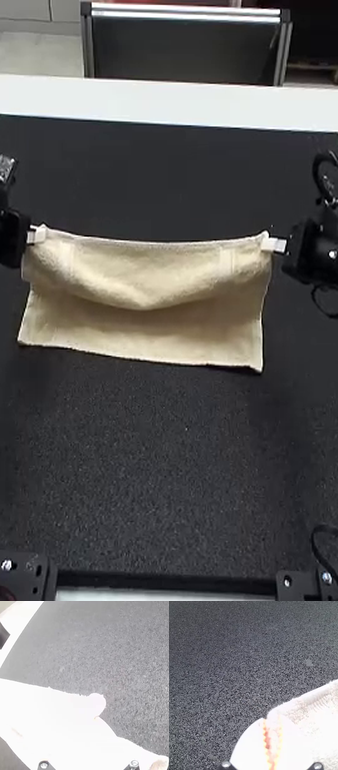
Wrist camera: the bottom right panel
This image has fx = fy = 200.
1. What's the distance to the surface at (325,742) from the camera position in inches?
7.3 in
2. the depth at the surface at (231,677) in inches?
10.4 in
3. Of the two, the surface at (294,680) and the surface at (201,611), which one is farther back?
The surface at (201,611)
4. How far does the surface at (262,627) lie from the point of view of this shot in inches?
12.9 in
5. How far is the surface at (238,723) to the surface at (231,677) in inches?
2.7 in
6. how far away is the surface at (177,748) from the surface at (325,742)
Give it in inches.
6.8 in
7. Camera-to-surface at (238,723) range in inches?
9.0 in
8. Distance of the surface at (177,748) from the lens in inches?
8.1 in
